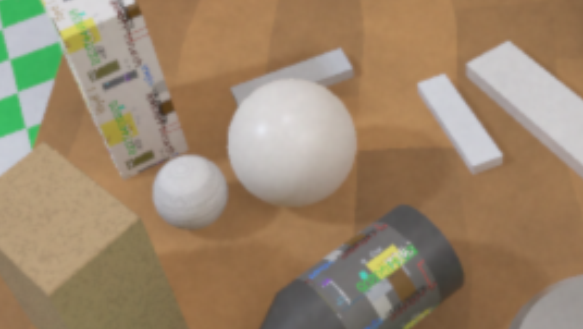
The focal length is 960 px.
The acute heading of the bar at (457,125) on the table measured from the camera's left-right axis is 70 degrees.
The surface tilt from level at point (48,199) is 0 degrees.
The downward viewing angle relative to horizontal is 48 degrees.
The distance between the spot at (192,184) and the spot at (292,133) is 60 mm.
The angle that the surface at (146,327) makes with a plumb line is 0 degrees.
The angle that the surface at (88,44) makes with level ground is 90 degrees.
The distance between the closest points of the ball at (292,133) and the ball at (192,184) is 7 mm.
